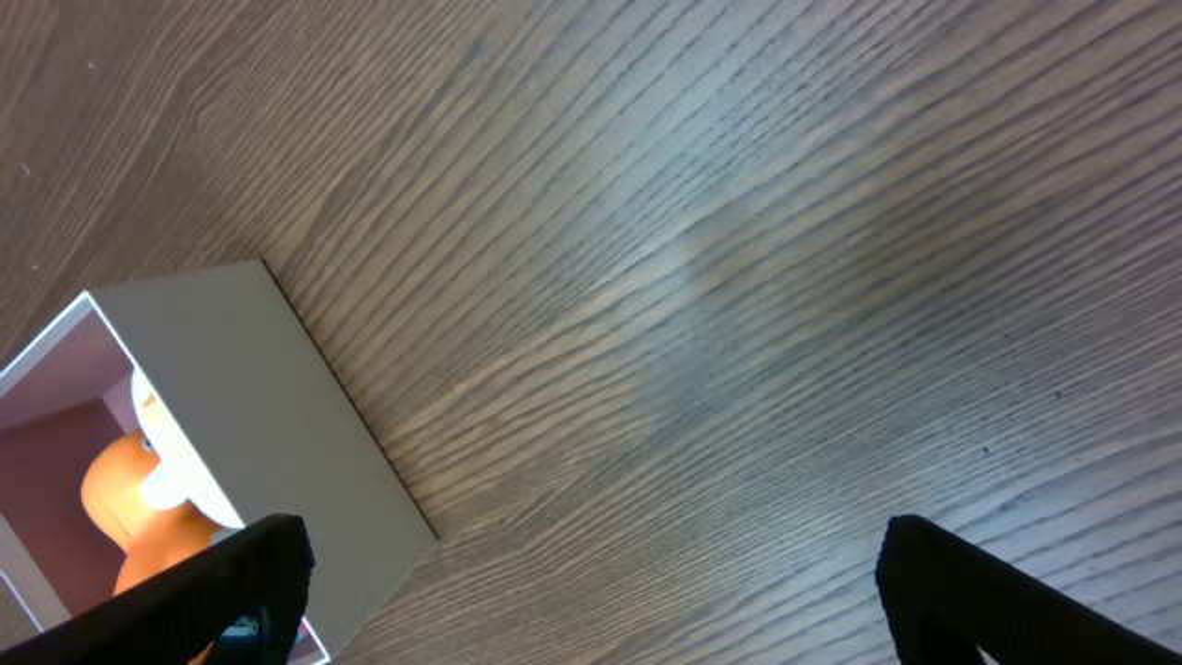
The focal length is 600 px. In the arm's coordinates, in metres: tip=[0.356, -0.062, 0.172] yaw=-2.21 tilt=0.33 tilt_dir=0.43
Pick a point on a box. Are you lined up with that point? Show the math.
Box: pixel (277, 451)
Spot straight below the gripper: (708, 304)
Gap right in the image: about -0.189 m
Gap up in the image: about -0.072 m
Image right, in the arm's axes = (cos(yaw), sin(yaw)) = (cos(-2.21), sin(-2.21)) = (-0.597, -0.803)
Image up, in the arm's axes = (-sin(yaw), cos(yaw)) = (0.803, -0.597)
Move = gap right * image right + gap up * image up = -0.189 * (-0.597, -0.803) + (-0.072) * (0.803, -0.597) = (0.055, 0.195) m
New position = tip + move = (0.356, -0.062) + (0.055, 0.195) = (0.411, 0.133) m
Distance to move = sqrt(0.055^2 + 0.195^2) = 0.203 m
Lined up (within 0.02 m)? 0.203 >= 0.02, so no
